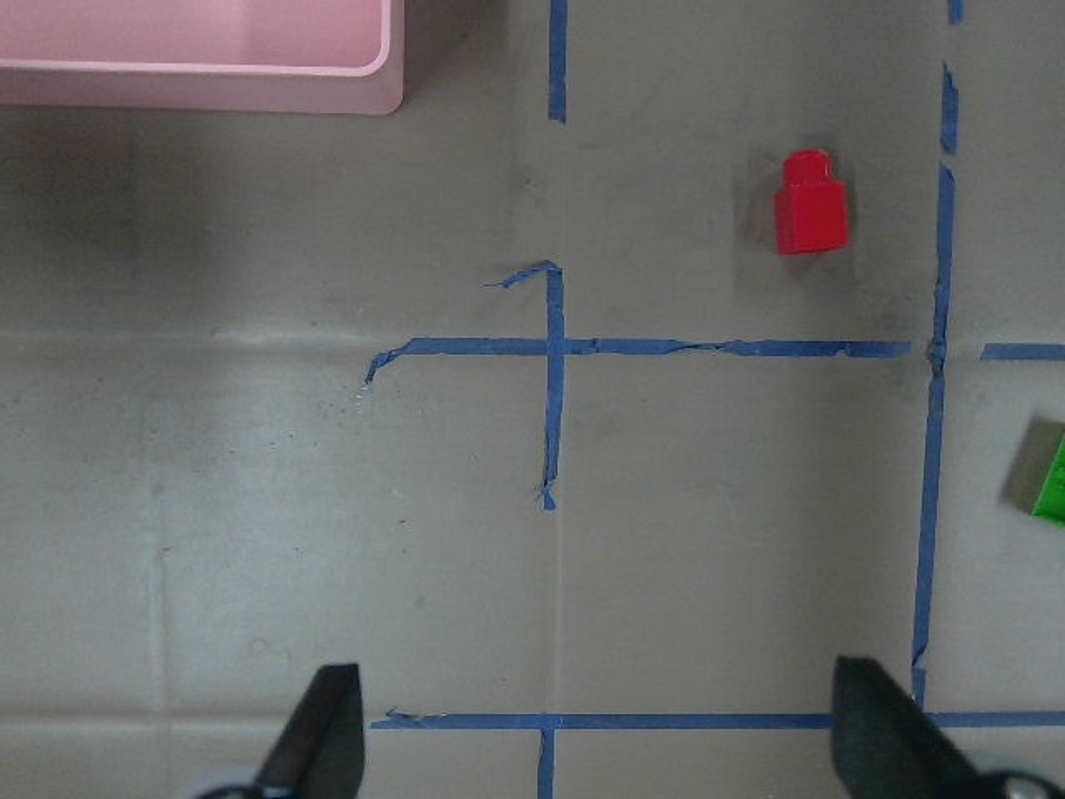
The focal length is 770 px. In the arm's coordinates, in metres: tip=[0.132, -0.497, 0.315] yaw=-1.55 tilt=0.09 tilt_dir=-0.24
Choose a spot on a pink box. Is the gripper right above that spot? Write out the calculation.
Pink box: at (217, 34)
Going straight down, the gripper lands at: (545, 479)
Offset right in the image ≈ -0.188 m
Offset up in the image ≈ 0.269 m
Image right, in the arm's axes = (cos(yaw), sin(yaw)) = (cos(-1.55), sin(-1.55)) = (0.021, -1.000)
Image up, in the arm's axes = (-sin(yaw), cos(yaw)) = (1.000, 0.021)
Move = offset right × image right + offset up × image up = -0.188 × (0.021, -1.000) + 0.269 × (1.000, 0.021) = (0.265, 0.194) m
New position = tip + move = (0.132, -0.497) + (0.265, 0.194) = (0.397, -0.303) m
Distance to move = √(0.265² + 0.194²) = 0.328 m
Lined up (within 0.02 m)? 0.328 ≥ 0.02, so no
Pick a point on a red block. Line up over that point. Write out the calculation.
Red block: at (811, 200)
Going straight down, the gripper lands at: (545, 479)
Offset right in the image ≈ 0.153 m
Offset up in the image ≈ 0.162 m
Image right, in the arm's axes = (cos(yaw), sin(yaw)) = (cos(-1.55), sin(-1.55)) = (0.021, -1.000)
Image up, in the arm's axes = (-sin(yaw), cos(yaw)) = (1.000, 0.021)
Move = offset right × image right + offset up × image up = 0.153 × (0.021, -1.000) + 0.162 × (1.000, 0.021) = (0.165, -0.150) m
New position = tip + move = (0.132, -0.497) + (0.165, -0.150) = (0.297, -0.647) m
Distance to move = √(0.165² + (-0.150)²) = 0.223 m
Lined up before moving (within 0.02 m)? 0.223 ≥ 0.02, so no
